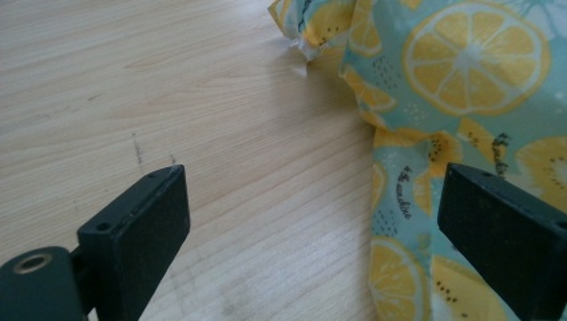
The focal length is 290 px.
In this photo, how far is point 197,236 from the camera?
0.167 metres

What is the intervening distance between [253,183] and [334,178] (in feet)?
0.173

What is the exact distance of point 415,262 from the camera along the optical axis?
0.145 meters

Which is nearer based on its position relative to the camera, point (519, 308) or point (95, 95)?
point (519, 308)

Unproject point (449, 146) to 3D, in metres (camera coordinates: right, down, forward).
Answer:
(0.093, -0.008, 0.162)

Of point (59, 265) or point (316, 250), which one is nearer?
point (59, 265)

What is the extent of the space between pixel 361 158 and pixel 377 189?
0.098 feet

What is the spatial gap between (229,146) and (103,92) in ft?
0.400

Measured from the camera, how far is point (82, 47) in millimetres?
270

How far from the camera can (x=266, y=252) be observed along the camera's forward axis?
0.532ft

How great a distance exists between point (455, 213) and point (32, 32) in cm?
38.4

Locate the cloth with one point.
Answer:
(462, 60)

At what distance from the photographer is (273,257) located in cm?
16.0

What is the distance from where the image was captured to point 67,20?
0.294m

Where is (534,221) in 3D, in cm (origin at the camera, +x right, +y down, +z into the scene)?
(5.5, 1.3, 6.3)

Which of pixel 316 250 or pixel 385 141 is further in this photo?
pixel 385 141

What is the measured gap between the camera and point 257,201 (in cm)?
18.0

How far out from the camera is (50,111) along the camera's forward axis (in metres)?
0.224
